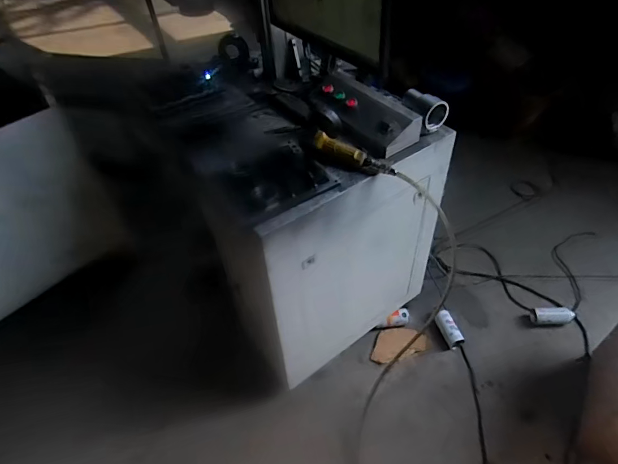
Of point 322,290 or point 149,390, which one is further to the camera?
point 149,390

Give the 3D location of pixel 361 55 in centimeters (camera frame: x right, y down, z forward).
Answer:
(10.6, -35.6, 83.7)

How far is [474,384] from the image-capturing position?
136.8 cm

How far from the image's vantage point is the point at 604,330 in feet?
4.728

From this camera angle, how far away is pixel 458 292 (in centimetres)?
154.9

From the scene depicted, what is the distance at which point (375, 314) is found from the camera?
54.33 inches

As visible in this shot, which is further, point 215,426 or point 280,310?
point 215,426

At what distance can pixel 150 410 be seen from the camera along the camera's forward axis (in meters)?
1.934

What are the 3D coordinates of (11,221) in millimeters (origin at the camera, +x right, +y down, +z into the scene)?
(-993, -35, 1496)

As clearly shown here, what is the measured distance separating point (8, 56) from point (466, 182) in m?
2.141

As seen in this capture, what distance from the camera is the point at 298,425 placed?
3.974 ft

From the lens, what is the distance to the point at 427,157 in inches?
41.48

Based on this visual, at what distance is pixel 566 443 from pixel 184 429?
1.128 meters

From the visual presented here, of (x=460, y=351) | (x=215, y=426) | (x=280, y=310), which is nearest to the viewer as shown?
(x=280, y=310)

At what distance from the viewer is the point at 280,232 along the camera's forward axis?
2.814 feet

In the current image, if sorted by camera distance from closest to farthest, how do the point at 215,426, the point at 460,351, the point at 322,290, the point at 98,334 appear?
the point at 322,290 → the point at 215,426 → the point at 460,351 → the point at 98,334

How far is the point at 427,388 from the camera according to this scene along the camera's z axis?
54.65 inches

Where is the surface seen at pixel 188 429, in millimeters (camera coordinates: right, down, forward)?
(-347, 573, 1249)

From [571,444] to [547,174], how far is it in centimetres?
135.0

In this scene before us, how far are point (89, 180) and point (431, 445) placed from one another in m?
1.516

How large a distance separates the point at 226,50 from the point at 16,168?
78.9cm

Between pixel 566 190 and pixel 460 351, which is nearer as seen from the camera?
pixel 460 351

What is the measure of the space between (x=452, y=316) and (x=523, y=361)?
286mm
